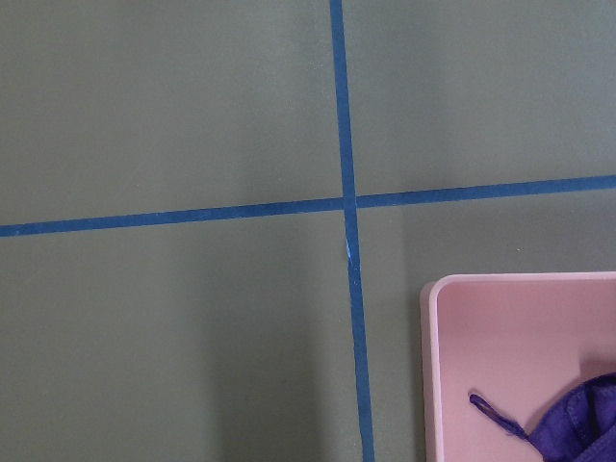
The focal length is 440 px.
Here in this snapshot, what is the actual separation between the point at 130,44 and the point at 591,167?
0.39 meters

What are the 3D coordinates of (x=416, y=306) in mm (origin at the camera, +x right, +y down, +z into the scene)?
(84, 61, 350)

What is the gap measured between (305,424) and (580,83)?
34.5 cm

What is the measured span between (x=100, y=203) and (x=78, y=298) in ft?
0.27

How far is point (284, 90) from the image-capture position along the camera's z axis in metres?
0.37

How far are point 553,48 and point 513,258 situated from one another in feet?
0.56

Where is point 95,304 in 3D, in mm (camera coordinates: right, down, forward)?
(-181, 64, 377)

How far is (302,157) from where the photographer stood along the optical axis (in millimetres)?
366

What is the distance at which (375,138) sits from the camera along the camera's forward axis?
1.183 feet

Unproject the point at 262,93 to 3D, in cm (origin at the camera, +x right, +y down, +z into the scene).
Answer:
(-3.9, -11.4, 37.2)

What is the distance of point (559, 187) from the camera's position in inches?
13.54

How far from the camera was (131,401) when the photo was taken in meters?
0.37

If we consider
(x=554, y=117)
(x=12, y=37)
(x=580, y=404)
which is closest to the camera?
(x=580, y=404)

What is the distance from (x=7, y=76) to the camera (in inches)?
15.66

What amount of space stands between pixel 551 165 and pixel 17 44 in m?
0.47

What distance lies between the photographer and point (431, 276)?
13.77 inches

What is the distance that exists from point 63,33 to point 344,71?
0.25 metres

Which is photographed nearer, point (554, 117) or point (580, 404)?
point (580, 404)

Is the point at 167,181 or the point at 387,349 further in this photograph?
the point at 167,181

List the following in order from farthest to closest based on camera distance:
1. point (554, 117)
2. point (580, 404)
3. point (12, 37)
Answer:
point (12, 37), point (554, 117), point (580, 404)

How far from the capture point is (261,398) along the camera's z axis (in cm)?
35.8

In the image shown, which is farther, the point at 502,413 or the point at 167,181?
the point at 167,181

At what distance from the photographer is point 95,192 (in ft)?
1.25
